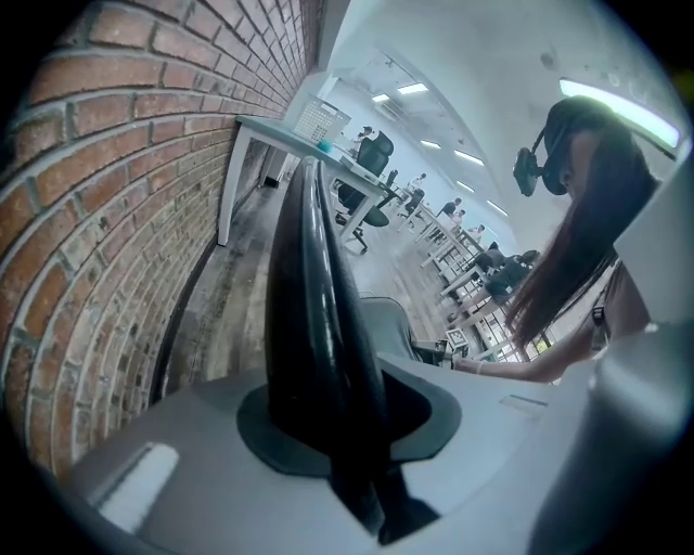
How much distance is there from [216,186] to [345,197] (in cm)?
113.0

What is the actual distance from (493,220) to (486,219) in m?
0.21

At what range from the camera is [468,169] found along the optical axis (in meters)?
3.49

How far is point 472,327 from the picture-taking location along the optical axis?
238.4 centimetres

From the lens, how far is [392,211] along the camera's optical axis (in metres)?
4.39

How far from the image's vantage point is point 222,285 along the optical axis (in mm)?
758

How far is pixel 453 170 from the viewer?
150.86 inches

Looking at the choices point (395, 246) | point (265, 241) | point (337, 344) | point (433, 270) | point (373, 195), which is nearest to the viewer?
point (337, 344)

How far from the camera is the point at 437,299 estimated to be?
2.25 m

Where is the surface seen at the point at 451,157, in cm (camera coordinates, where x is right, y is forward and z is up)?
(312.4, 368.9, 340.4)

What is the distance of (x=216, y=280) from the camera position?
75.2 centimetres

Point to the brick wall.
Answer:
[99,218]

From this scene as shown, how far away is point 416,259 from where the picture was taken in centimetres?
291.3

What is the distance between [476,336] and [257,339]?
10.516 feet

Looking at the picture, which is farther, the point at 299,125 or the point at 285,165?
the point at 285,165

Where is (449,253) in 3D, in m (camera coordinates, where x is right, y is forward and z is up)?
(2.361, 3.318, 0.462)

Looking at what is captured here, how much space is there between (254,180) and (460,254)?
3.75 meters

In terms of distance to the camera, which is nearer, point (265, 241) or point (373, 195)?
point (373, 195)
